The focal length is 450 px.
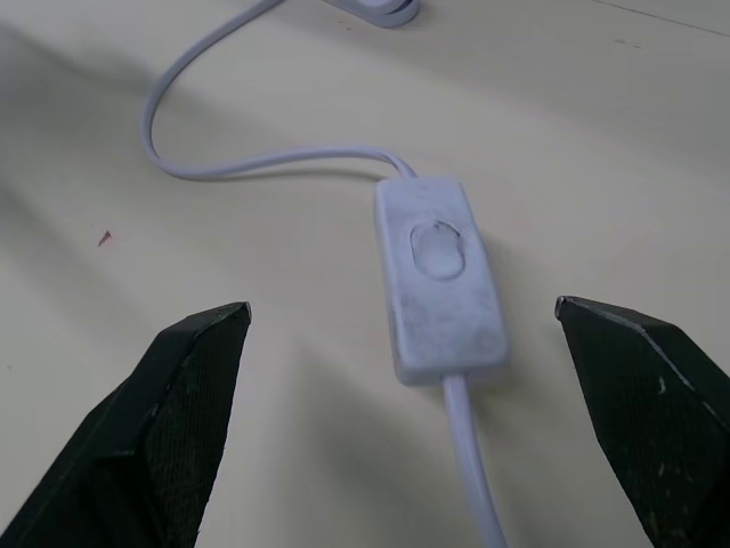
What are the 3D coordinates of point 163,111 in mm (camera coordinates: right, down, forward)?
(-93, -77, 213)

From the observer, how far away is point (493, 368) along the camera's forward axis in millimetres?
99

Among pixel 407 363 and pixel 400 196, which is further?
pixel 400 196

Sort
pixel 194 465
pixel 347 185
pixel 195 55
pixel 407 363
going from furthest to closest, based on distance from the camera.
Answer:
pixel 195 55 → pixel 347 185 → pixel 407 363 → pixel 194 465

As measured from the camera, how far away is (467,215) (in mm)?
119

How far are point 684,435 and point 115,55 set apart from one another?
0.291 m

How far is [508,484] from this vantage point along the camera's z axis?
10.2 cm

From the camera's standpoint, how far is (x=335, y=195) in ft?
0.554

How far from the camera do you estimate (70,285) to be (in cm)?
16.7

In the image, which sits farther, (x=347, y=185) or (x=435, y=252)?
(x=347, y=185)

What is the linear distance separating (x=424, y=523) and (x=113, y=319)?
121 millimetres

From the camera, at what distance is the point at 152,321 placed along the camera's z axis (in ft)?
0.500

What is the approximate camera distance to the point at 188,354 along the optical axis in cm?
7.1

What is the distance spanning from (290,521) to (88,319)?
0.105 metres

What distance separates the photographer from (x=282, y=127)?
194 millimetres

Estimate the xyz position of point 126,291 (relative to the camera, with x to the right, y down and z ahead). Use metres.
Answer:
(-0.084, 0.007, 0.162)

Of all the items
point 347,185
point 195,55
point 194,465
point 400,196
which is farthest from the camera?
point 195,55

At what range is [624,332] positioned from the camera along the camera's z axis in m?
0.077

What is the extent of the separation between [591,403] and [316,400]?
0.230 ft

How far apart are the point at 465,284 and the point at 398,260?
1.7 centimetres

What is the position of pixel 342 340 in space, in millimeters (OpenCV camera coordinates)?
(-5, 20, 136)

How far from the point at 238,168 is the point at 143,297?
0.063m
